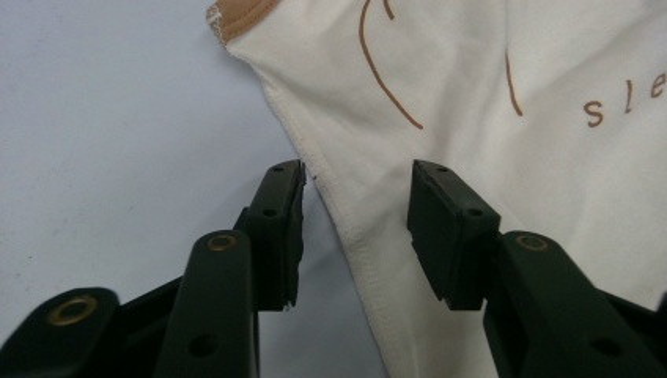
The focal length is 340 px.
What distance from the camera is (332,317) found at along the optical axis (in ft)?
0.353

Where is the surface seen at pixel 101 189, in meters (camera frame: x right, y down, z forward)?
(-0.082, 0.000, 0.120)

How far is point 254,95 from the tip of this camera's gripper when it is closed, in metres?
0.058

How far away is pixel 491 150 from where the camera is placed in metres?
0.110

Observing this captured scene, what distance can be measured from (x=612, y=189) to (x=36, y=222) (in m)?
0.193

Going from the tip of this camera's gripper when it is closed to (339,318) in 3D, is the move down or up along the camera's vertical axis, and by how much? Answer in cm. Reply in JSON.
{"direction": "down", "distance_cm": 3.5}

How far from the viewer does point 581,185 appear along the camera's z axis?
0.350 feet

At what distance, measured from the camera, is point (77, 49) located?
131mm

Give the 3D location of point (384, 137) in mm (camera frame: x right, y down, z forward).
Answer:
(17, -16, 109)

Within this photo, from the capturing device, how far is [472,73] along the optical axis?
0.118m

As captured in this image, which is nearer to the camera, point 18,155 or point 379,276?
point 379,276

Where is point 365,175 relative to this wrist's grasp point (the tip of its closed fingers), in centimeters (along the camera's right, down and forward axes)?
(0.0, -1.1, -0.9)

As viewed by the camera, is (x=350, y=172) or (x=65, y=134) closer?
(x=350, y=172)

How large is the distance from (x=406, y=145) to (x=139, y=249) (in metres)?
0.096

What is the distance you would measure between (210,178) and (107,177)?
3.7 cm

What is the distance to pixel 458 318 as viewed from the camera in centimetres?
9.3

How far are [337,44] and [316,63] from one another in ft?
0.036

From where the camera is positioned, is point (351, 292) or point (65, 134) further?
point (65, 134)

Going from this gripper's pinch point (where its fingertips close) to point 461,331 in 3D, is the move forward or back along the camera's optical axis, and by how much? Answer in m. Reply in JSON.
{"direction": "back", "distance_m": 0.020}

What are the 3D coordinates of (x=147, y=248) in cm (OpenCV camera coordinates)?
(-6.3, 2.0, 11.5)

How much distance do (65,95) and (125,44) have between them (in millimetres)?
29

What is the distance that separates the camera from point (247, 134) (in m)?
0.122

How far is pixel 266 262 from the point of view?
7.4 cm

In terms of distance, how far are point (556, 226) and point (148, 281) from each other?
13.1 centimetres

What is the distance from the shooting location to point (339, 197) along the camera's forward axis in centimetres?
10.1
